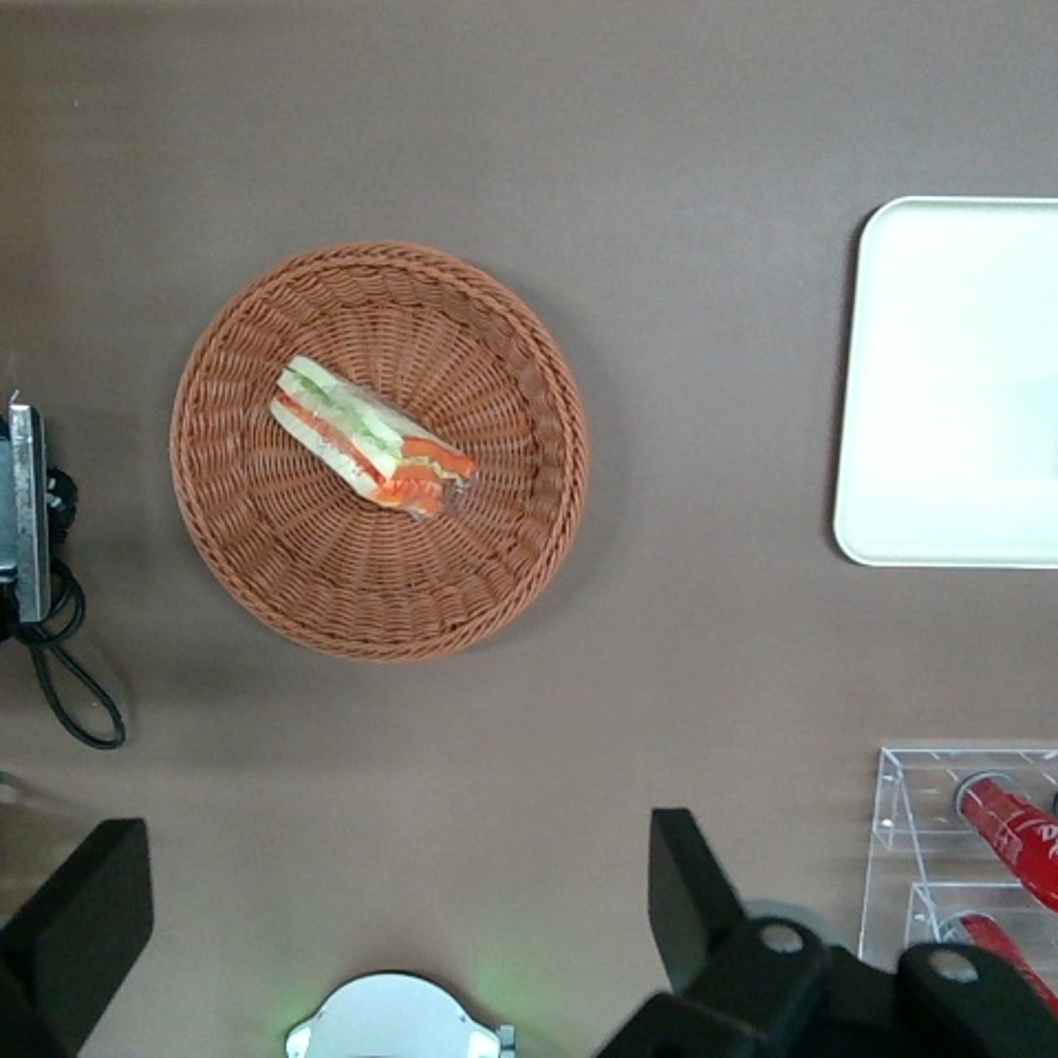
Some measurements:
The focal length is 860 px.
Please tell me the depth of the basket at (x=250, y=552) as seen from the camera. I need it in m.
0.639
What's the minimum gripper opening that fits around the basket at (x=250, y=552) (m)?
0.296
